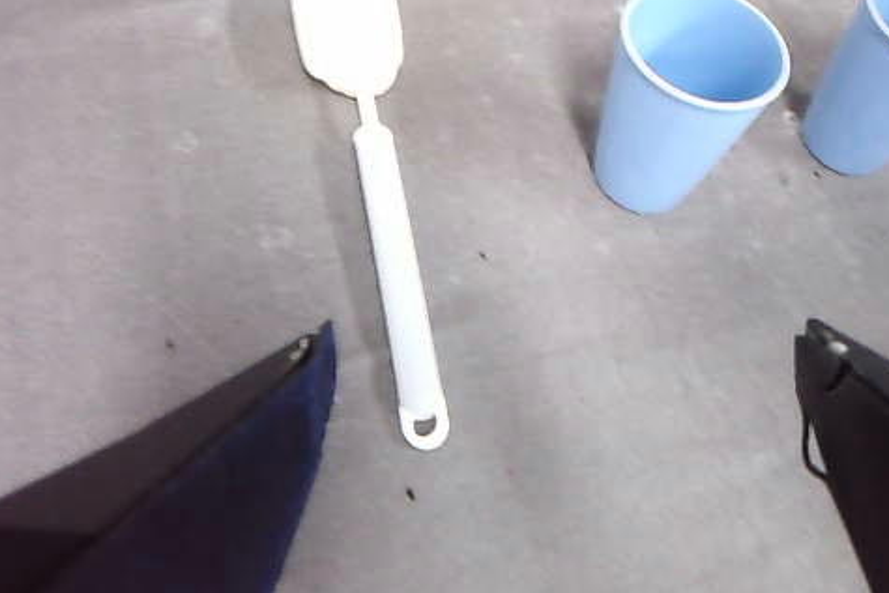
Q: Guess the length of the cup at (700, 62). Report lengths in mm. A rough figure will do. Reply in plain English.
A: At full length, the cup at (700, 62) measures close to 117 mm.
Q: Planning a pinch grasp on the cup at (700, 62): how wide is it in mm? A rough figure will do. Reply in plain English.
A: In reality, the cup at (700, 62) is 74 mm wide.
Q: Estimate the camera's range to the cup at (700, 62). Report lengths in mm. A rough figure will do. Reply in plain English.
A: The cup at (700, 62) appears at a camera distance of 447 mm.
